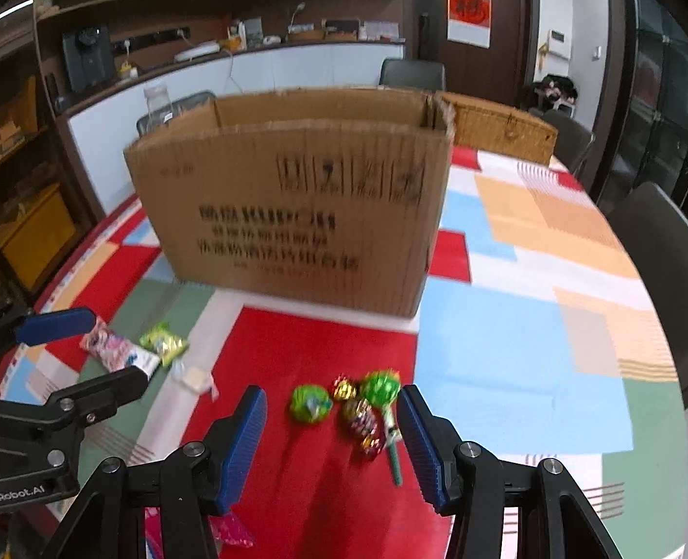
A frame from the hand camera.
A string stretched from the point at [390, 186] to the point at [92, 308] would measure 0.336 meters.
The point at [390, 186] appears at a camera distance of 0.155 meters.
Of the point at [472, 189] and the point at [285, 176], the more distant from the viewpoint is the point at [472, 189].
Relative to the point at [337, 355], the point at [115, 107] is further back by 0.488 meters.
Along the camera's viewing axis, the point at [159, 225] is 0.217 meters out.
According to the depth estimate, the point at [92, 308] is 0.254 meters from the camera.
